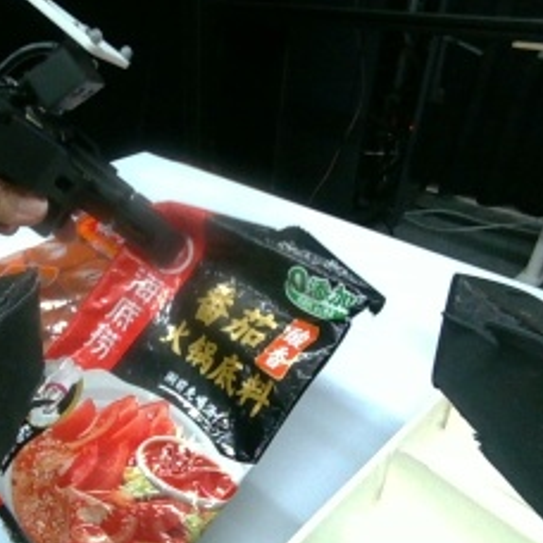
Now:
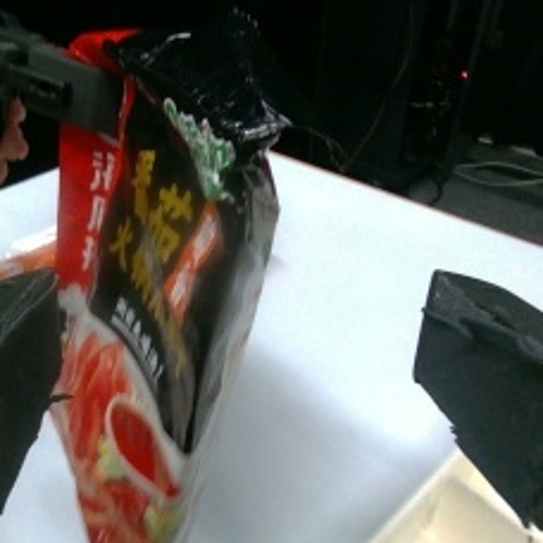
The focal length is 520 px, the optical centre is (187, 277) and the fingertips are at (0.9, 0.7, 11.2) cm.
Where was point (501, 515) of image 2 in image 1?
[451, 485]
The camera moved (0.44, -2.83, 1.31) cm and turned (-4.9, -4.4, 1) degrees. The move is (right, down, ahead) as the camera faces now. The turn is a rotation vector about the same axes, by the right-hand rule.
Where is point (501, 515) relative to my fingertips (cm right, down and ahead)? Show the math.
In image 1: (451, 485)
Lens distortion: small
Corrected for the turn = (451, 485) rotated by (4.9, 4.4, -1) degrees = (498, 438)
Shift in y = 438 - 515 = -77 px
Pixels from centre = 438 - 277 = 161 px
Depth = (focal length * move down - pixels from centre * move ahead) / shift = (520 * (-2.83) - 161 * 1.31) / (-77) = (-1471.6 - 210.91) / (-77) = -1682.51 / (-77) = 21.9 cm
Right of the camera ≈ 13.4 cm
Down from the camera ≈ 10.1 cm
From the fingertips = (right, down, depth) - fingertips = (13.4, 10.1, 21.9) - (0.9, 0.7, 11.2) = (12.5, 9.4, 10.7) cm
Between the fingers? no
